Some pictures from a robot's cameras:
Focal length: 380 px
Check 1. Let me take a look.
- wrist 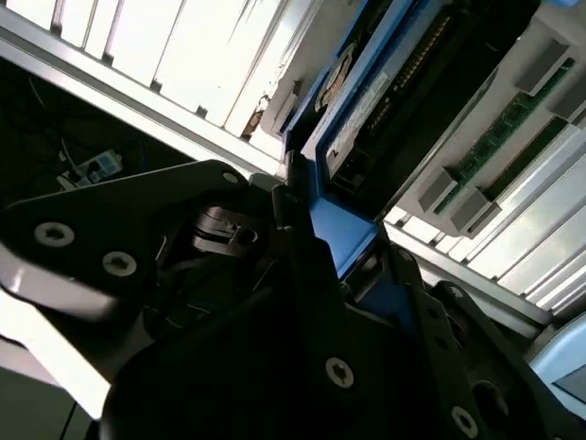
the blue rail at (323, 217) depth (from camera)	13 cm
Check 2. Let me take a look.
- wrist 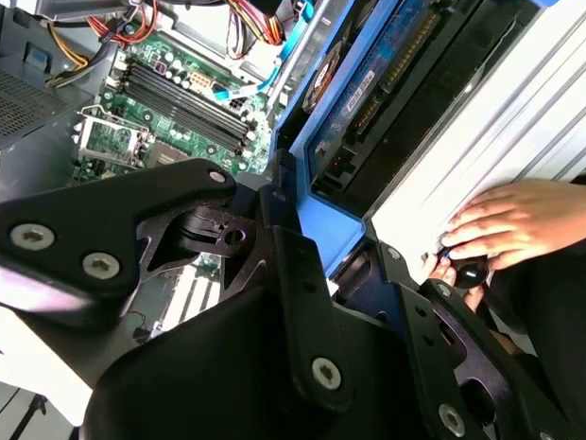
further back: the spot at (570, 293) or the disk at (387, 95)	the spot at (570, 293)
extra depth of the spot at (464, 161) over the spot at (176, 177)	34 cm
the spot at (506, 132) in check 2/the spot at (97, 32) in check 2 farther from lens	the spot at (506, 132) in check 2
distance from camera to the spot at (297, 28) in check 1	26 cm
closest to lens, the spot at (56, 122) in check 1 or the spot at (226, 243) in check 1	the spot at (226, 243) in check 1
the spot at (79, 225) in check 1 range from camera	7 cm
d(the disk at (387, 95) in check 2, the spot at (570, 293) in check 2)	65 cm
